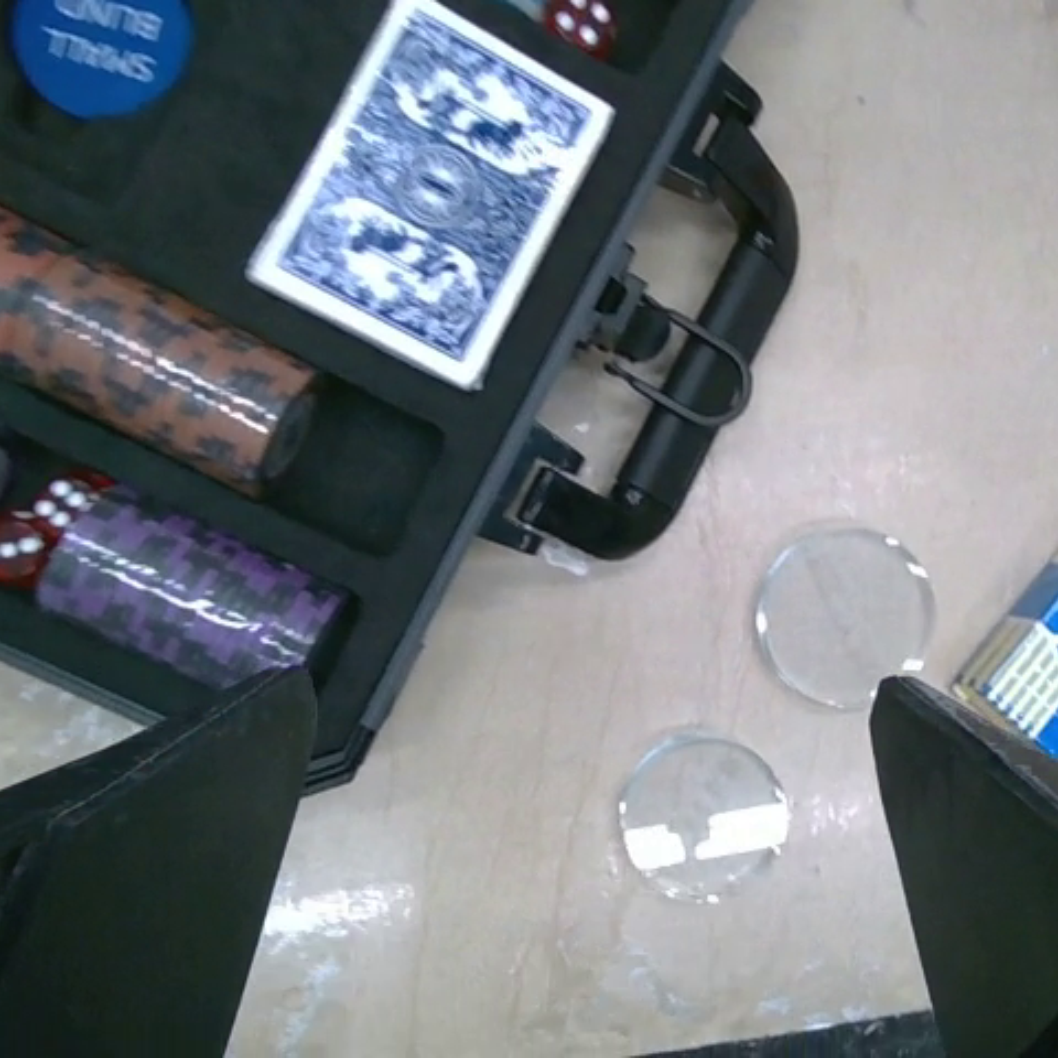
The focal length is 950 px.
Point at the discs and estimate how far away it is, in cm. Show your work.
Position in the image: (702, 814)
Opposite edges: (630, 864), (767, 767)
Span in the image = √((767 - 630)² + (864 - 767)²) = 168 px
Physical span ≈ 5.8 cm
Depth = focal length · physical span / span in the image = 950 · 5.8 / 168 = 32.8 cm
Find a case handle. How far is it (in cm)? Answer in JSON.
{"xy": [706, 353], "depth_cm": 30.8}
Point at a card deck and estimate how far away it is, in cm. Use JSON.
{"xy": [433, 177], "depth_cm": 25.9}
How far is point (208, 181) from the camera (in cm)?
25.6
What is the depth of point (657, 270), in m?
0.33
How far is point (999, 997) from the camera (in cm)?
9.8
